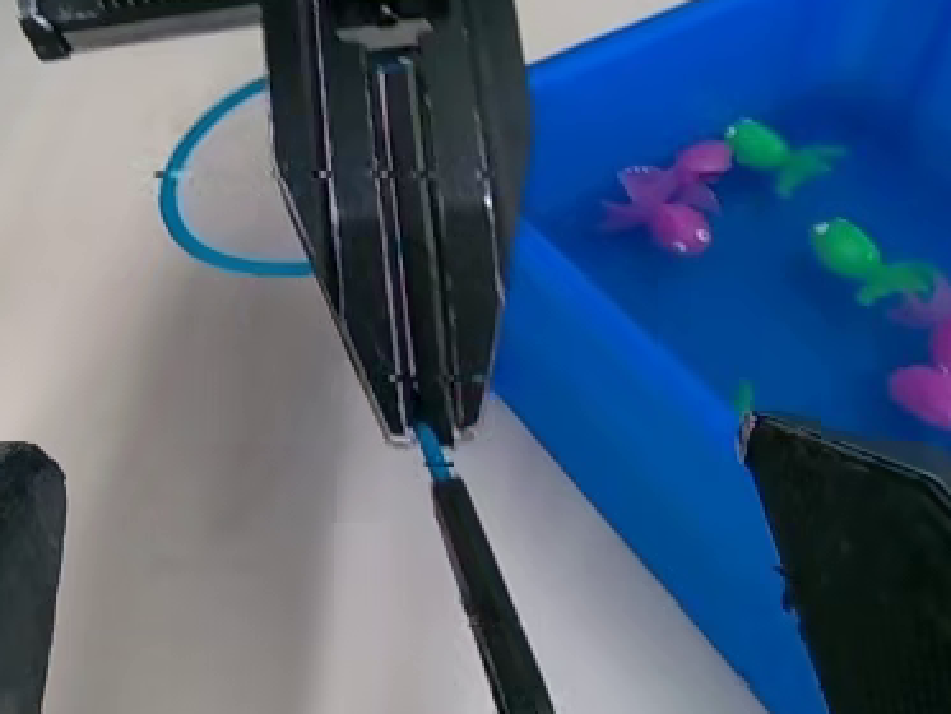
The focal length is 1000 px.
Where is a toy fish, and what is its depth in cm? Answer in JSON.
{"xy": [674, 223], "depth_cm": 31.0}
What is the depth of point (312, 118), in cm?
14.1
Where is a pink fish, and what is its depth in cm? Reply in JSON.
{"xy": [929, 393], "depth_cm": 25.6}
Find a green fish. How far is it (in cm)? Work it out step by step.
Position in the image: (758, 146)
Edge pixels: (729, 146), (819, 175)
Span in pixels = √((819 - 729)² + (175 - 146)²) = 95 px
Actual span ≈ 3.3 cm
Depth = focal length × actual span / span in pixels = 1000 × 3.3 / 95 = 34.7 cm
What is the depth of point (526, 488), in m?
0.28
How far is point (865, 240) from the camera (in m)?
0.30
